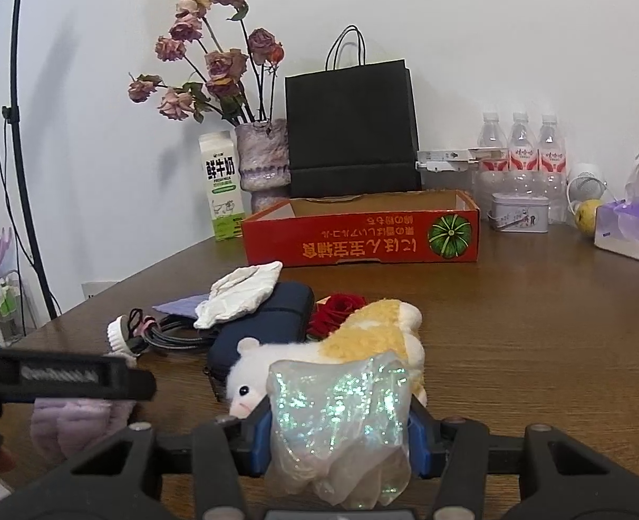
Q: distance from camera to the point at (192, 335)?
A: 35.1 cm
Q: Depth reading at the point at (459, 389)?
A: 23.8 cm
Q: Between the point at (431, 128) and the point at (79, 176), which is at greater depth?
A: The point at (79, 176)
